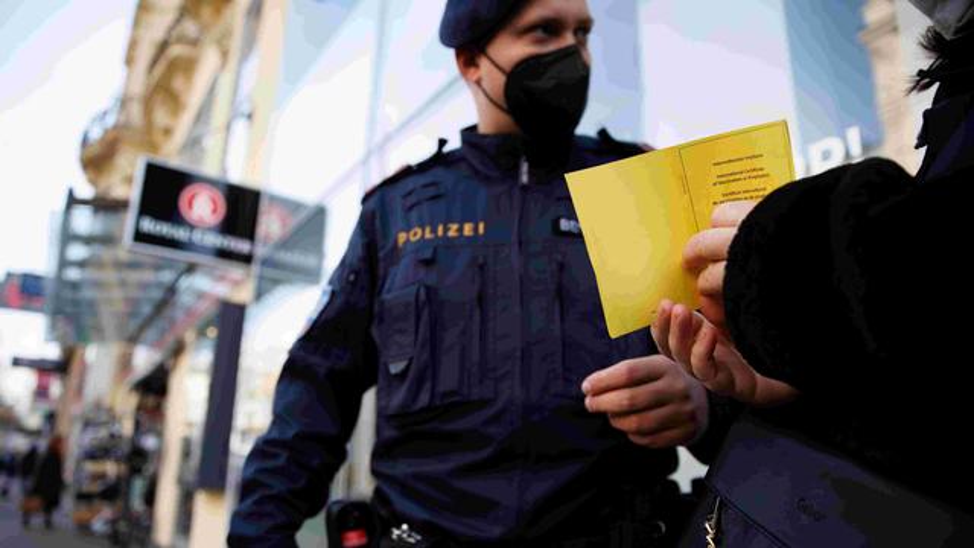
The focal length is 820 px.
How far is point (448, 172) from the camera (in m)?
1.121
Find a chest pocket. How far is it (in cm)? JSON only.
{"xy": [436, 331], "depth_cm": 100.6}
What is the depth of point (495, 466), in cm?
91.8
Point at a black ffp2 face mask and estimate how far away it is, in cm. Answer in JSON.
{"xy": [547, 93], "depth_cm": 103.0}
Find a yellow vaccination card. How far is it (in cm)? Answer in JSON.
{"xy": [668, 212], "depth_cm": 62.0}
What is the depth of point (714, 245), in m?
0.587
